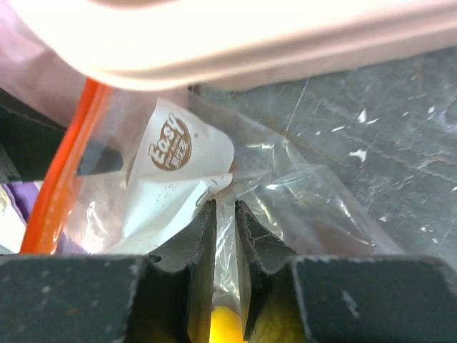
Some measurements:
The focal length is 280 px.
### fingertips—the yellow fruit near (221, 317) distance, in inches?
4.0 inches

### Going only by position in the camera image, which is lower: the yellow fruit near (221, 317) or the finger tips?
the yellow fruit near (221, 317)

